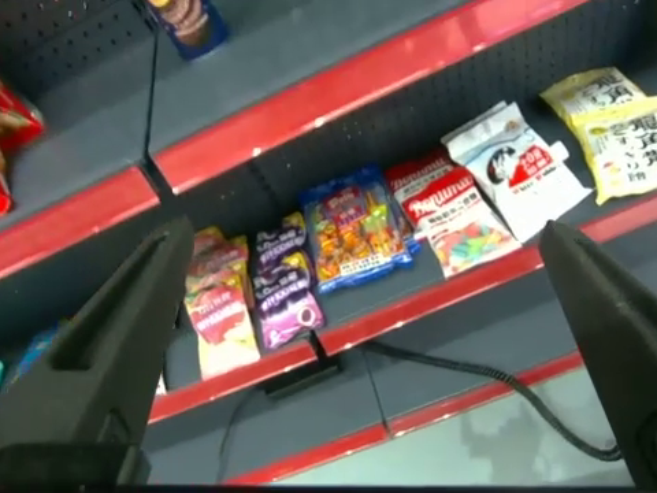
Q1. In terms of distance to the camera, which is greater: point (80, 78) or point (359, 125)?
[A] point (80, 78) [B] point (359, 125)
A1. [B] point (359, 125)

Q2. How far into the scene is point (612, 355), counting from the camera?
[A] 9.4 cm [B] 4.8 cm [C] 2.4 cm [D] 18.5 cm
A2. [A] 9.4 cm

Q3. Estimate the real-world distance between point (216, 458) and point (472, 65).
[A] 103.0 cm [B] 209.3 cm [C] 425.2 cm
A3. [A] 103.0 cm

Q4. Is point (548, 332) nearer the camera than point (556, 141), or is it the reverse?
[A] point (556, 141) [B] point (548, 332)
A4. [A] point (556, 141)

